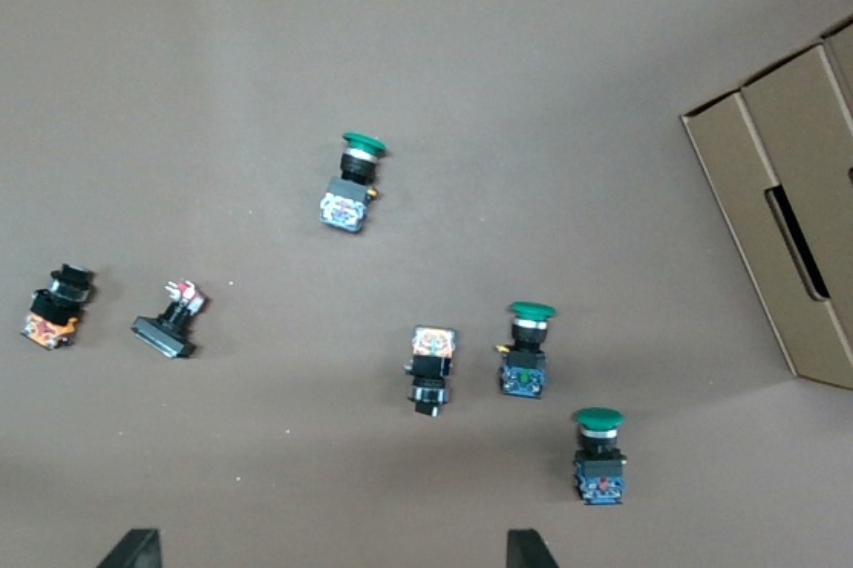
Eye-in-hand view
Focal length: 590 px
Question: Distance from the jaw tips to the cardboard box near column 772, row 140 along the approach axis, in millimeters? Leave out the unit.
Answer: 245

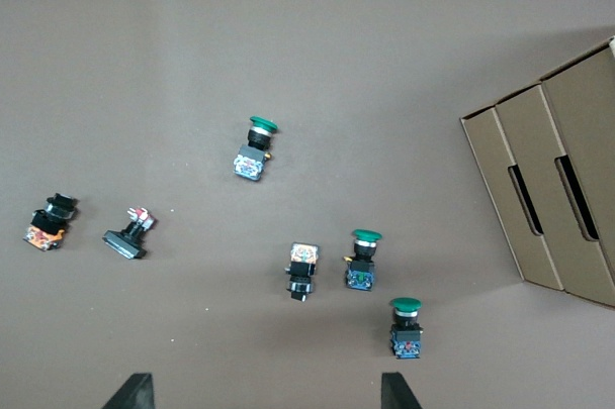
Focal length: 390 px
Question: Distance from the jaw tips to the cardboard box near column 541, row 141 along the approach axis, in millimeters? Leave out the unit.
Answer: 236

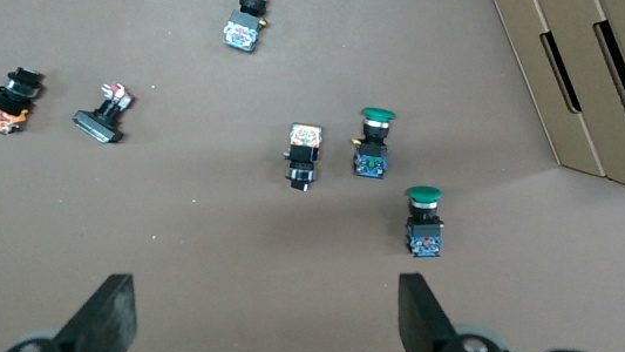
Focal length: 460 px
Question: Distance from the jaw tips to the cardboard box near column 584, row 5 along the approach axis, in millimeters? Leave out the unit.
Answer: 230

